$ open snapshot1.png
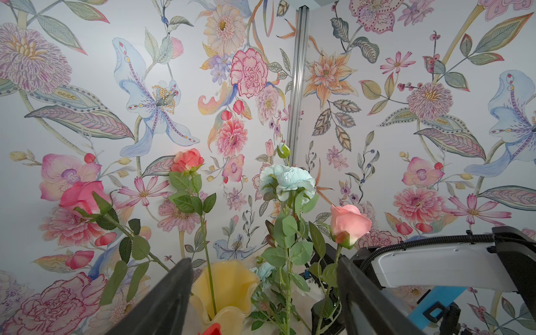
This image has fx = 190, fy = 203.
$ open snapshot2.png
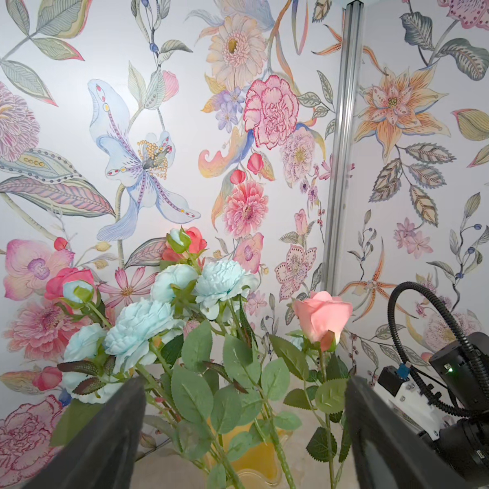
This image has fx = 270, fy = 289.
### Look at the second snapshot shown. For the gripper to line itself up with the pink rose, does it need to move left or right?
Right.

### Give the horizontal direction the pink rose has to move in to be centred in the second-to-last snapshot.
Left.

